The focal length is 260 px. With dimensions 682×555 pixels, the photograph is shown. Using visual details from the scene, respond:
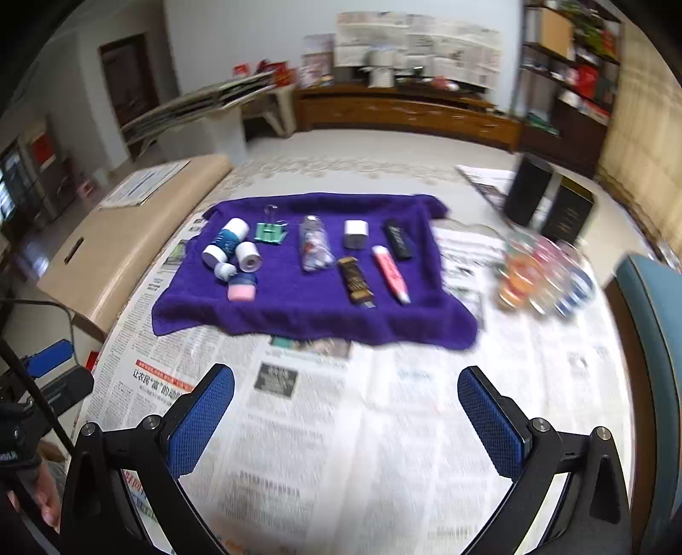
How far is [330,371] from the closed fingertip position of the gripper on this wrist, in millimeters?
130

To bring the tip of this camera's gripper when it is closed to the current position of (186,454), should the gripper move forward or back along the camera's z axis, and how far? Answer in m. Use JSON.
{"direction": "back", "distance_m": 0.067}

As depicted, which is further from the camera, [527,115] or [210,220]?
[527,115]

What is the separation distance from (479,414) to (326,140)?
6.543 ft

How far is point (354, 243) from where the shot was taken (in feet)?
1.124

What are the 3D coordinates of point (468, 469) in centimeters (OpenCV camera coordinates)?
(11.2, 16.2, 18.0)

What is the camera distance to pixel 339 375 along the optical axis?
248 mm

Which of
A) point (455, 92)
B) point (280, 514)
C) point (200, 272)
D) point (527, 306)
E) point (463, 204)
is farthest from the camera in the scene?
point (455, 92)

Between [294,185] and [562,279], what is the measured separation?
0.478m

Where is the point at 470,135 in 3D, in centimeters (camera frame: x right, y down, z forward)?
(98.1, -123.4, 163.8)

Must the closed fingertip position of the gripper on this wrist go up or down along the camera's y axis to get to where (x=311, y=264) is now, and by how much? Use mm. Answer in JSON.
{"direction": "up", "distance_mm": 71}

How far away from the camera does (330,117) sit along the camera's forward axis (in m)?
1.745

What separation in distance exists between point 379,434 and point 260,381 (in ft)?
0.418

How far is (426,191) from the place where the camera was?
1.471ft

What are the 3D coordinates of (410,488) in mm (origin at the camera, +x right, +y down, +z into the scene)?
(56, 170, 176)

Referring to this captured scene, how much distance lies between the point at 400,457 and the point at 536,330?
0.731 feet

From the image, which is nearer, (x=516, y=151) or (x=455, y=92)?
(x=455, y=92)

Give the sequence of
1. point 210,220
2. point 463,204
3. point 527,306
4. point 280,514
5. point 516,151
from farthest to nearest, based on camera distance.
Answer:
point 516,151 > point 463,204 > point 210,220 > point 527,306 > point 280,514

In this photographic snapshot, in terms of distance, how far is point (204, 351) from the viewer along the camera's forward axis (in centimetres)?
26.6

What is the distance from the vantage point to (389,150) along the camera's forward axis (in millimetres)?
1544

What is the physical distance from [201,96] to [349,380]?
1430 mm

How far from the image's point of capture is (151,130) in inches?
40.12

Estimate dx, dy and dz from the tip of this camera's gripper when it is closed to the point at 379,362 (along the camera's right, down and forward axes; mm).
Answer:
(32, 33, 125)

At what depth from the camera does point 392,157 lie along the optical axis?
1.467 m

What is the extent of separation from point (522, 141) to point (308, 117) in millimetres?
1791

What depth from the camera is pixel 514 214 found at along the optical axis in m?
0.374

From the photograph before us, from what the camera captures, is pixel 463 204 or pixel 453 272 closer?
pixel 453 272
